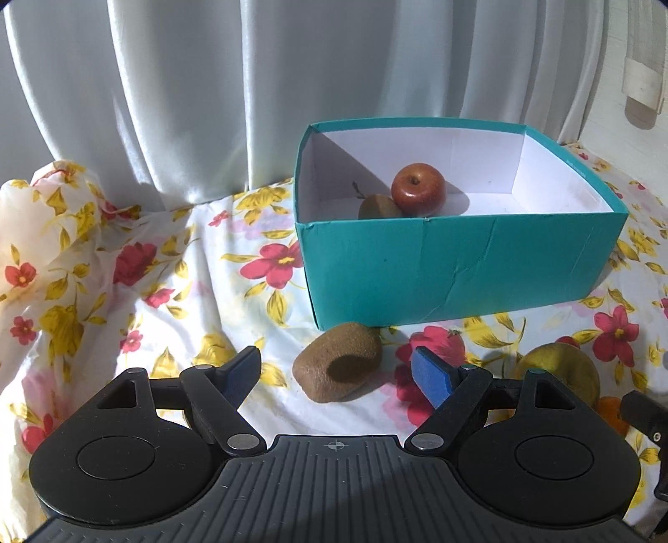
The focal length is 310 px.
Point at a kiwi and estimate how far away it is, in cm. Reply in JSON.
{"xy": [378, 208], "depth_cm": 31.5}
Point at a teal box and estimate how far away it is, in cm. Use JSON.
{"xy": [459, 267], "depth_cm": 20.5}
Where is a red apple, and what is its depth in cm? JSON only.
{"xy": [418, 189], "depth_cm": 32.2}
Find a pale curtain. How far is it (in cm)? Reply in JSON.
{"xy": [209, 105], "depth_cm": 33.2}
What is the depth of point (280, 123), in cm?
38.0
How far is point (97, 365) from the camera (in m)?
0.241
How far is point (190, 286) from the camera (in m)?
0.304
